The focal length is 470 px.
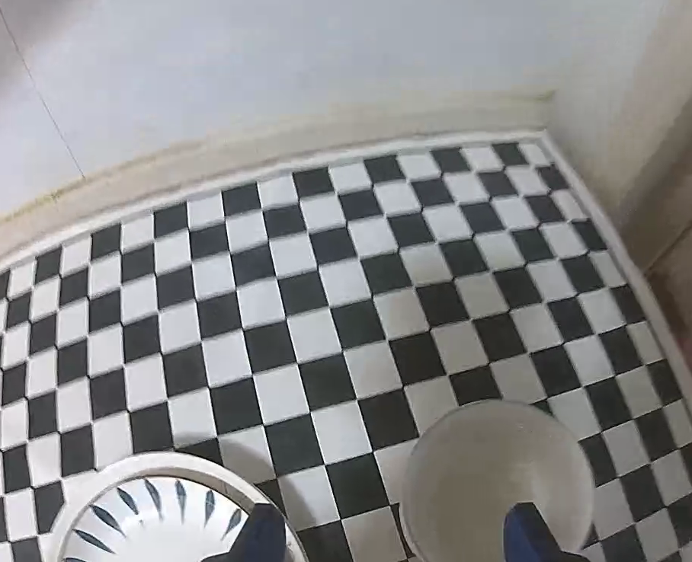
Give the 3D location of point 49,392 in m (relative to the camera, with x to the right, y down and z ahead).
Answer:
(-0.311, 0.095, 0.405)

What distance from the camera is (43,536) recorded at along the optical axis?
0.328 m

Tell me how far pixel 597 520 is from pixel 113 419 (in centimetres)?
46.4

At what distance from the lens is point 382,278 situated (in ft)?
1.540

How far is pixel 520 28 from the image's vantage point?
1.506 feet

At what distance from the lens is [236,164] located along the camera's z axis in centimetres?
54.4

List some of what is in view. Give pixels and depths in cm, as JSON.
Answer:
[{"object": "black-and-white checkered mat", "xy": [312, 343], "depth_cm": 43.1}]

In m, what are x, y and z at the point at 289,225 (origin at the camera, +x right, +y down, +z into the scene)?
(-0.061, -0.061, 0.505)

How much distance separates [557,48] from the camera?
488 millimetres

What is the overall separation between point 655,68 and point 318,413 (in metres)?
0.549

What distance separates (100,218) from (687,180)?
0.720m

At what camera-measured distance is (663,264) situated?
58.8 cm

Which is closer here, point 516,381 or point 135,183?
point 516,381

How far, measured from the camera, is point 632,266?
0.493 m

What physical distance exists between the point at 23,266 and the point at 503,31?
2.054 feet

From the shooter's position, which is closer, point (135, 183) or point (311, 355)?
point (311, 355)

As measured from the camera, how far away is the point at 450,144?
582 millimetres

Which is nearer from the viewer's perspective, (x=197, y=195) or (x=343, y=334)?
(x=343, y=334)
